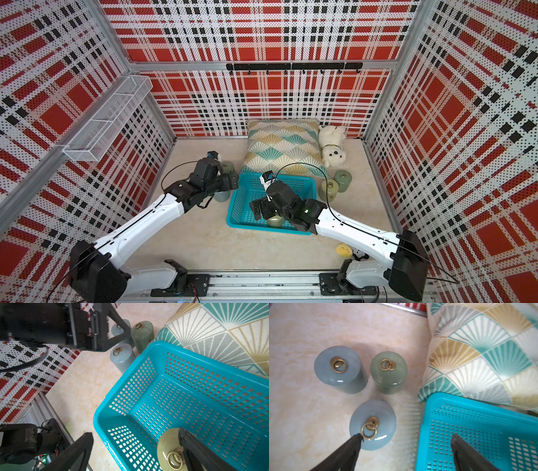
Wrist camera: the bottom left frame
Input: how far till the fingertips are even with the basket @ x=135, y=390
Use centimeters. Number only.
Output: 18.4
